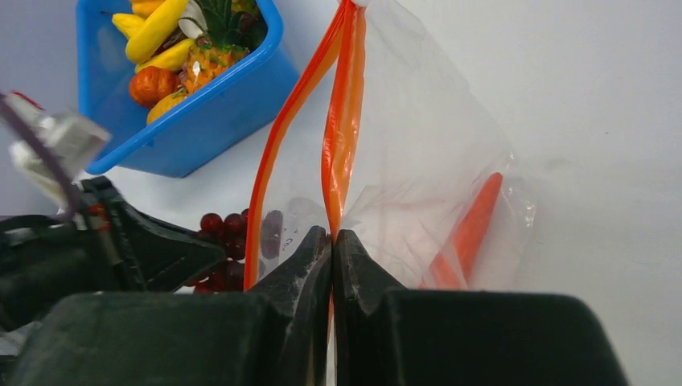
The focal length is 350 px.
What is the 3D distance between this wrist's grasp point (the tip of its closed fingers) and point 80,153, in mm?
177

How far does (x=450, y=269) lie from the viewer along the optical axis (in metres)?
0.341

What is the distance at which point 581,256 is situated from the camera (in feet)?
0.997

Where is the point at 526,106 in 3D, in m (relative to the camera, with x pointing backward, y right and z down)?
(-0.362, 0.198, -0.089)

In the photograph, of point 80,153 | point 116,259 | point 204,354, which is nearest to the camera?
point 204,354

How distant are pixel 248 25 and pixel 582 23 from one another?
1.315 feet

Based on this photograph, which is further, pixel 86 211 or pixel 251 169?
pixel 251 169

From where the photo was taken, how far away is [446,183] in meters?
0.372

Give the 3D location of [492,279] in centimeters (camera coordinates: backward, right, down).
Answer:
(-32.5, 14.5, 8.3)

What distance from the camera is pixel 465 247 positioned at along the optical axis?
345 mm

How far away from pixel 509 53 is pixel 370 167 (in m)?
0.203

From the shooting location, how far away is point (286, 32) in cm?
53.4

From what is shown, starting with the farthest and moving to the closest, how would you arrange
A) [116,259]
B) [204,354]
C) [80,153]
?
1. [116,259]
2. [80,153]
3. [204,354]

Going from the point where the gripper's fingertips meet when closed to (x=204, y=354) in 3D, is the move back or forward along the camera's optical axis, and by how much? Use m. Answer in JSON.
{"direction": "back", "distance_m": 0.118}

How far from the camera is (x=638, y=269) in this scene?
28.6 cm

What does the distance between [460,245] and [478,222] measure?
30 mm

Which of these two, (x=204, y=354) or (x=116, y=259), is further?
(x=116, y=259)

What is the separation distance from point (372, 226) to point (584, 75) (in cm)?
26.4

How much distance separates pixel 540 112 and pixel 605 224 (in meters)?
0.125

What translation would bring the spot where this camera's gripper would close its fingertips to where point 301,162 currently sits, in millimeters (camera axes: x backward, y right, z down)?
(-303, -45, -55)

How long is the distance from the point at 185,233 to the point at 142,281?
0.173 ft

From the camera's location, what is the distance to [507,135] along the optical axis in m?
0.361

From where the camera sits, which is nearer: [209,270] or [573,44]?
[209,270]

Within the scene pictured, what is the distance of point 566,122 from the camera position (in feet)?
1.121

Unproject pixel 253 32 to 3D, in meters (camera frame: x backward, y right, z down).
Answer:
(-0.470, -0.115, -0.216)

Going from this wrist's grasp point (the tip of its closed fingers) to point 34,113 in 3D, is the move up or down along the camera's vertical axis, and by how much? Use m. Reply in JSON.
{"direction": "up", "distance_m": 0.064}

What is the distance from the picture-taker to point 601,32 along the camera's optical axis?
13.97 inches
